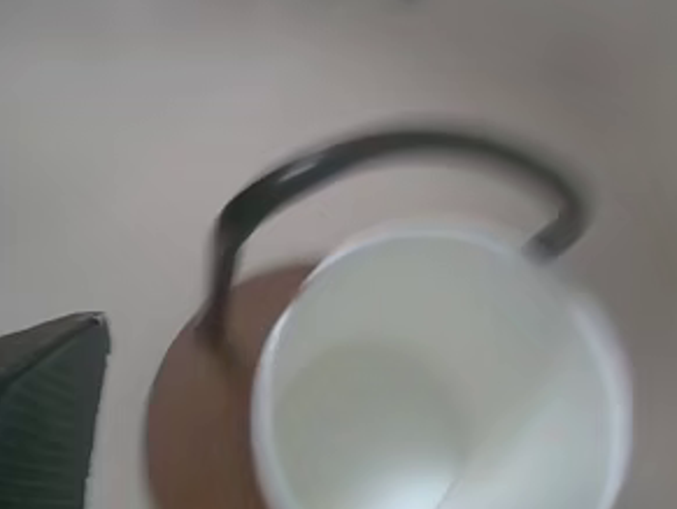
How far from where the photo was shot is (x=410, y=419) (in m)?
0.26

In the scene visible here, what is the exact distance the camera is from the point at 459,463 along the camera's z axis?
0.845 feet

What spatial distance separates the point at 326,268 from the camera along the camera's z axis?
19.9 centimetres

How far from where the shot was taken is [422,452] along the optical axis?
0.26m

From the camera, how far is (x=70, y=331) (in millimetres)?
91

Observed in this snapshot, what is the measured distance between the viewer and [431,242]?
7.84 inches

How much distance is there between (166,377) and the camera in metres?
0.26
